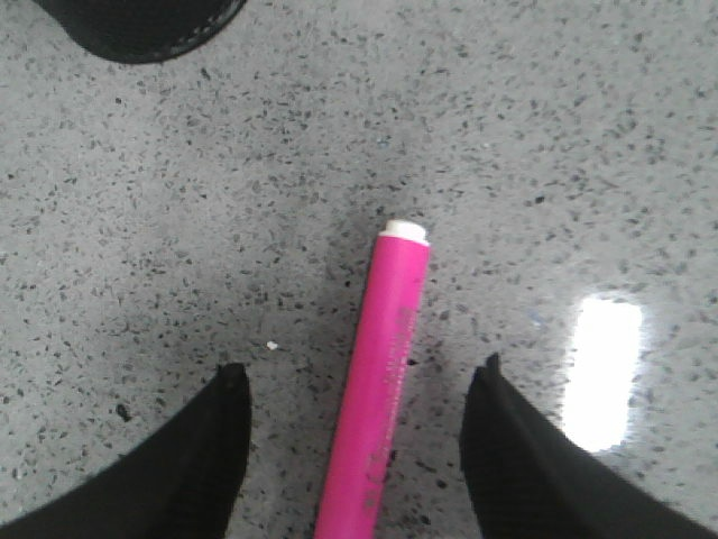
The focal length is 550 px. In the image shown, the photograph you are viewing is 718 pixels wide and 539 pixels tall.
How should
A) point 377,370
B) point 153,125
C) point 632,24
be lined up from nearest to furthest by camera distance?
point 377,370 → point 632,24 → point 153,125

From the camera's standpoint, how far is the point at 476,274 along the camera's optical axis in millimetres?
163

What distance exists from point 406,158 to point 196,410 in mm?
106

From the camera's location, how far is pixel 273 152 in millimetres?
180

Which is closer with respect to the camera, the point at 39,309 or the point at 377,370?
the point at 377,370

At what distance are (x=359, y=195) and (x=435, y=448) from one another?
0.077 m

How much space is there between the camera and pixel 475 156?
0.169m

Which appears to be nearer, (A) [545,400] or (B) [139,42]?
(A) [545,400]

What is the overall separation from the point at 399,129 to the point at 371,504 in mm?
108

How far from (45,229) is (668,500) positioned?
204mm

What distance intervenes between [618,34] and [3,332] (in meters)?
0.217

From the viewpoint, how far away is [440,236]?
0.166 metres

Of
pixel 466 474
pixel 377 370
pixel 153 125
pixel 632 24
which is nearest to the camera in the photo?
pixel 466 474

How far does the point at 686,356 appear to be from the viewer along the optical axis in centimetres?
15.0

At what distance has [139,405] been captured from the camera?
6.77 inches

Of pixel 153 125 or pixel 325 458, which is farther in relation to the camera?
pixel 153 125

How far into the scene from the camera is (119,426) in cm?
17.2

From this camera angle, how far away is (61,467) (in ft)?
0.566

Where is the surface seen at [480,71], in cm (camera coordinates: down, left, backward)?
(-5.5, -3.8, -17.3)

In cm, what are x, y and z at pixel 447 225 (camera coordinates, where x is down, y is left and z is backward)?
(-0.7, -2.6, -16.7)

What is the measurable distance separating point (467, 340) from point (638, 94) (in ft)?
0.289

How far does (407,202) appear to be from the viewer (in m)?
0.170

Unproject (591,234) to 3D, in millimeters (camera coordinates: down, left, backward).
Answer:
(-4, -66, -159)
